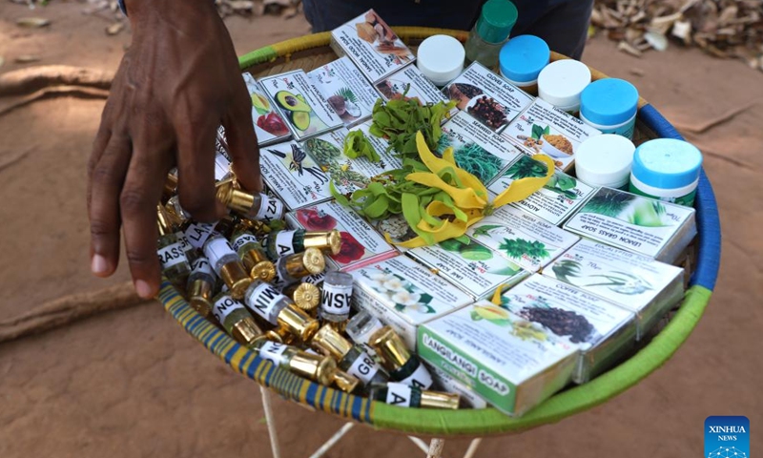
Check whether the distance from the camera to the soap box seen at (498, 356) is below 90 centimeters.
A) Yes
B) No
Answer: A
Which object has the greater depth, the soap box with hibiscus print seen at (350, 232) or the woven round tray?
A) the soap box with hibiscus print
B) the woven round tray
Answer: A
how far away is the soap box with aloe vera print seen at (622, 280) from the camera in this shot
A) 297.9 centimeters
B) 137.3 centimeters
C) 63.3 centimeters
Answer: C
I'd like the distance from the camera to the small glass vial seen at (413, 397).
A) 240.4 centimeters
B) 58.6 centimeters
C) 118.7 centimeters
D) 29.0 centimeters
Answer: B
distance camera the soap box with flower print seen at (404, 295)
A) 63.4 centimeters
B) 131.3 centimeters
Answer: A
